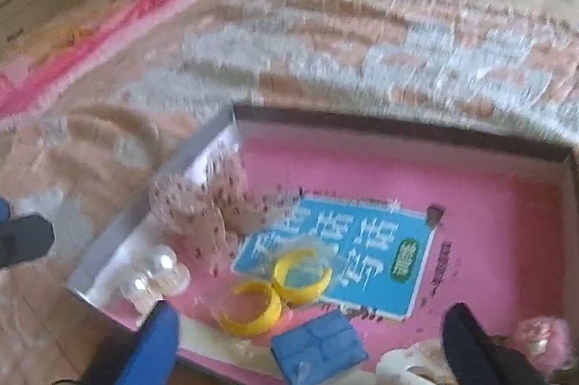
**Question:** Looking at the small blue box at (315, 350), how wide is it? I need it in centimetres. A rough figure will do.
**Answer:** 4 centimetres

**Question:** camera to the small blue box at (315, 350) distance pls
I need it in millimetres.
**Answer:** 195 millimetres

